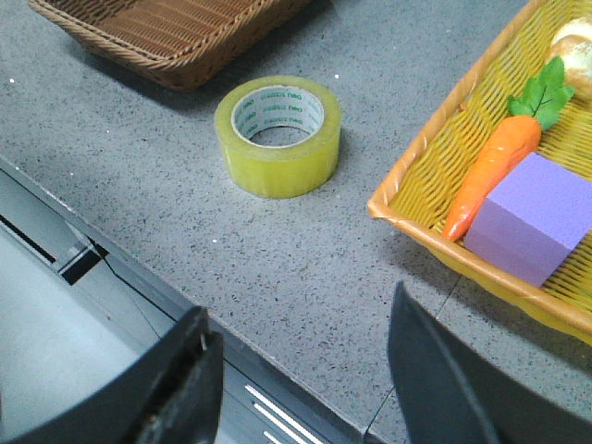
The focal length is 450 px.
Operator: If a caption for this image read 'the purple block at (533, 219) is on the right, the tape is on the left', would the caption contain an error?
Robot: No.
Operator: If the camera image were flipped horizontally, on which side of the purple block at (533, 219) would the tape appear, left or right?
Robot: Right.
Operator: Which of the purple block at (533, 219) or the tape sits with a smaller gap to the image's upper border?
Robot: The tape.
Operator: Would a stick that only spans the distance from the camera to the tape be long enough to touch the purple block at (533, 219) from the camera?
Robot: Yes.
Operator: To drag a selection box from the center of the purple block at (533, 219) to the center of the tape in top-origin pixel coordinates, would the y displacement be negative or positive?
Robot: Negative.
